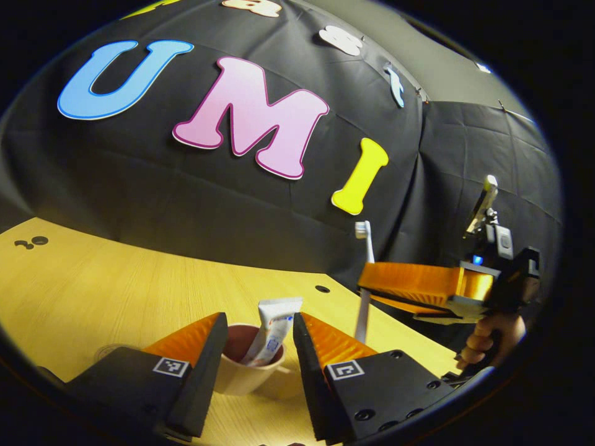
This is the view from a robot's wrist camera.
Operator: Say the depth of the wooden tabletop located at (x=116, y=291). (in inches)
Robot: 8.6
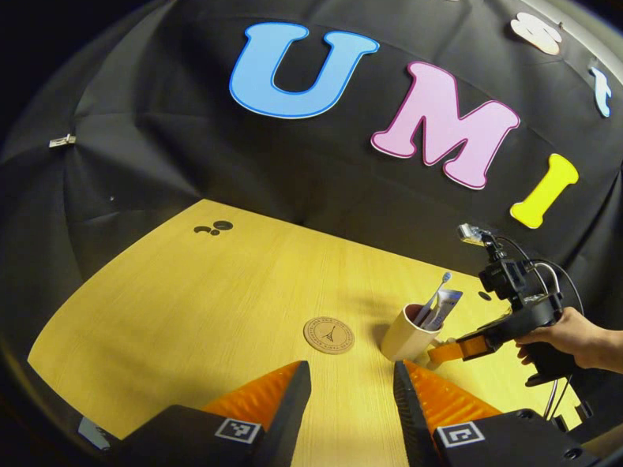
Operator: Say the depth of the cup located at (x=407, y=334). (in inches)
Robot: 13.5
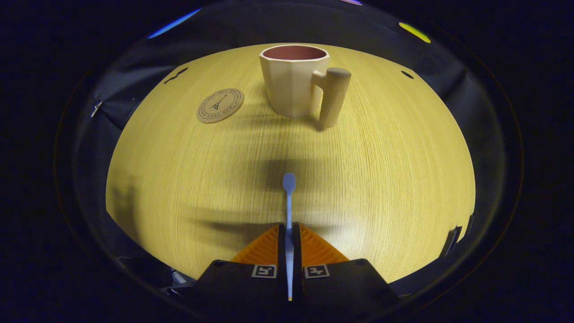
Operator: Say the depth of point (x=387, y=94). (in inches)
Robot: 8.0
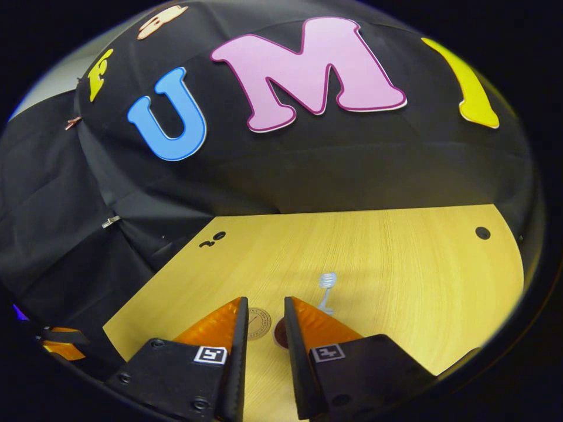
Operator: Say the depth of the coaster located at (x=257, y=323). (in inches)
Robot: 11.8
